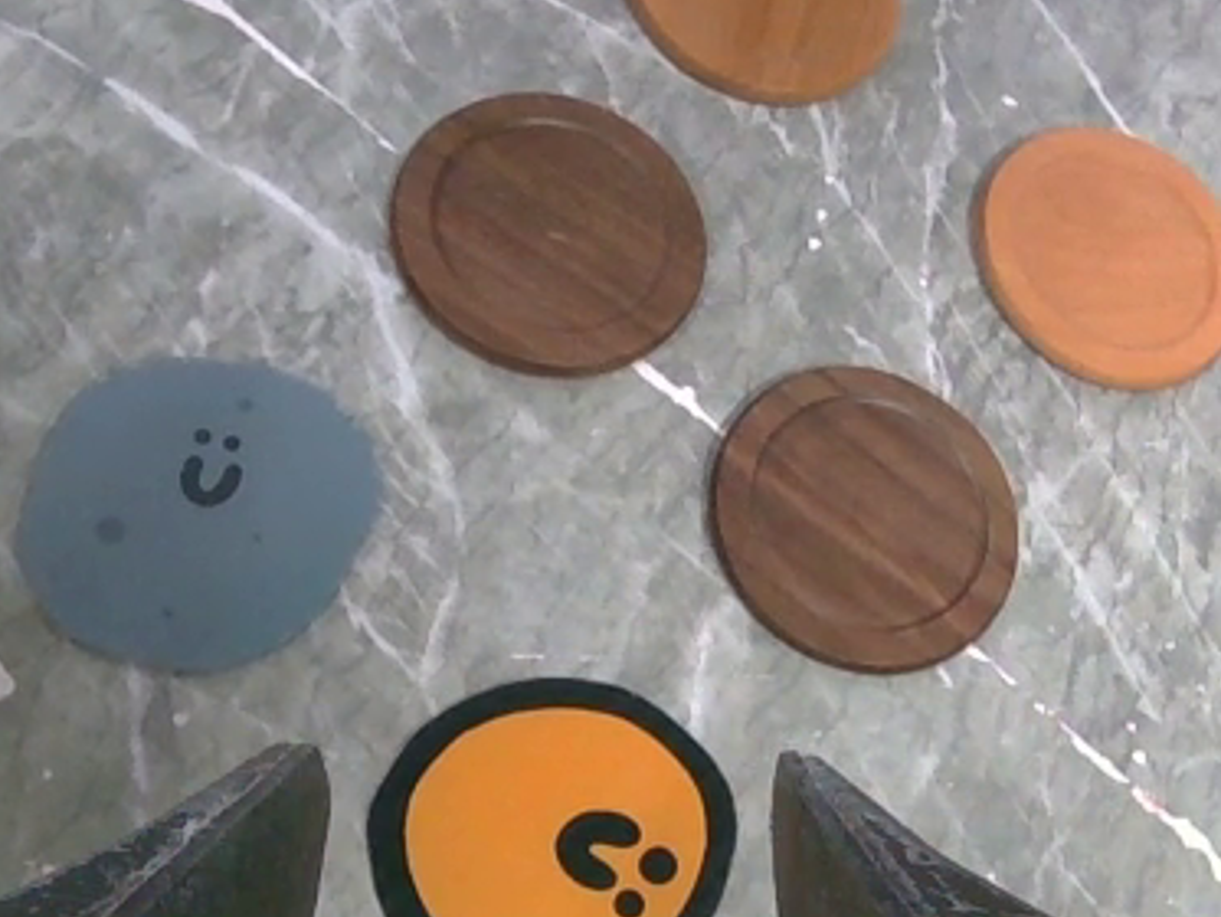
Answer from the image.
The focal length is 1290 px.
Moving sideways at a steady speed, the slate blue coaster at 201,496 would exit the picture slowest by heading which way, right or left?
Answer:
right
Which side of centre would the slate blue coaster at 201,496 appear on in a copy of this photo wrongly mirrored left-to-right once, right or left?
Answer:
right
